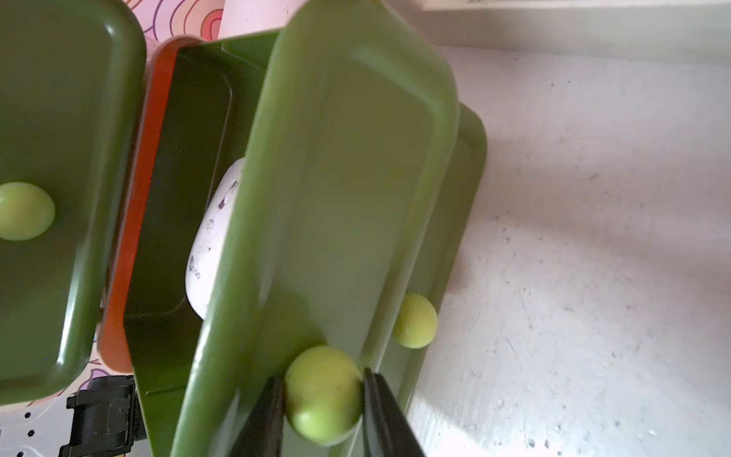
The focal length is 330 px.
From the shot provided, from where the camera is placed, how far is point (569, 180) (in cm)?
15.8

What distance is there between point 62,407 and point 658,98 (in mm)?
593

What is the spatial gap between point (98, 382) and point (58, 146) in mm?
399

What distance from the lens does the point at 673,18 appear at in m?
0.110

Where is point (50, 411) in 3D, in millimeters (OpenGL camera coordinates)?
(-377, -204, -361)

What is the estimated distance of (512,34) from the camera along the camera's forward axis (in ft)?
0.526

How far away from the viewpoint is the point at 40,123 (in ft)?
0.473

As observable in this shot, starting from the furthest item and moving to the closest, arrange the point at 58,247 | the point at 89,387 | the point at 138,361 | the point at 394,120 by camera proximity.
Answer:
the point at 89,387 → the point at 138,361 → the point at 58,247 → the point at 394,120

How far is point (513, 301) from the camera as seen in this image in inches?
6.75

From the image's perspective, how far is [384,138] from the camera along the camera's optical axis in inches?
4.02

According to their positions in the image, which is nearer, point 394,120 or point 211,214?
point 394,120

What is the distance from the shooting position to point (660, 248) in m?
0.136

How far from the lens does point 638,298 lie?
0.458 ft

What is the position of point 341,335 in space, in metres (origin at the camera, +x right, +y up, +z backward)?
(-0.010, -0.037, -0.125)

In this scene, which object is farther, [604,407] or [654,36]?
[604,407]

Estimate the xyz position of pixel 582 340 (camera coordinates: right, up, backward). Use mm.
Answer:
(89, -43, -151)

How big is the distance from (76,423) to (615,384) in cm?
53.7

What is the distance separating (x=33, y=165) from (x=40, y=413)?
376 millimetres

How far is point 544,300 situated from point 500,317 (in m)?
0.023

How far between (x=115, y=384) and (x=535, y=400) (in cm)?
51.9

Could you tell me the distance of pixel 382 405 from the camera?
0.082 metres

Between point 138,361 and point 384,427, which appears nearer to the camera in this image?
point 384,427

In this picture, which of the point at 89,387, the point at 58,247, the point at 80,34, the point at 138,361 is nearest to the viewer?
the point at 80,34
